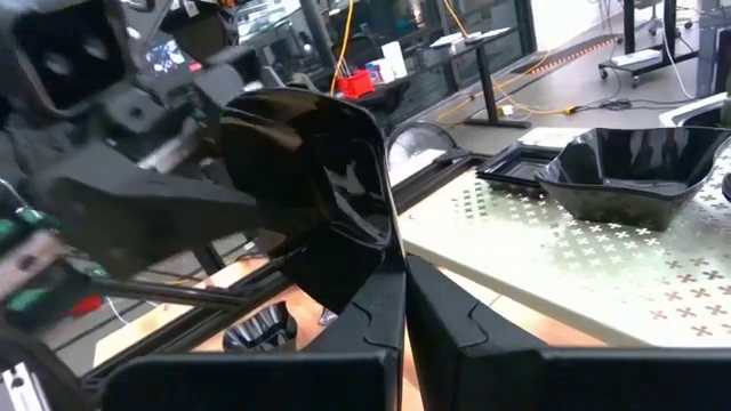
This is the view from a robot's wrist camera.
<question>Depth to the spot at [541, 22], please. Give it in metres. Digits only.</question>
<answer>4.723</answer>
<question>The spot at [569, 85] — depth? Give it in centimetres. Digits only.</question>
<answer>358.0</answer>
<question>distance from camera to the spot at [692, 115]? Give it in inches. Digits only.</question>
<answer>14.5</answer>
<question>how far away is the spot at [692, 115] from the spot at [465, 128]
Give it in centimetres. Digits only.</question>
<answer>326.9</answer>
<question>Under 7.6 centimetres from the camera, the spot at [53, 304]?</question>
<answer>No</answer>
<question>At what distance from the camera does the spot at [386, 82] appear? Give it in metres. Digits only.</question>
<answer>2.337</answer>
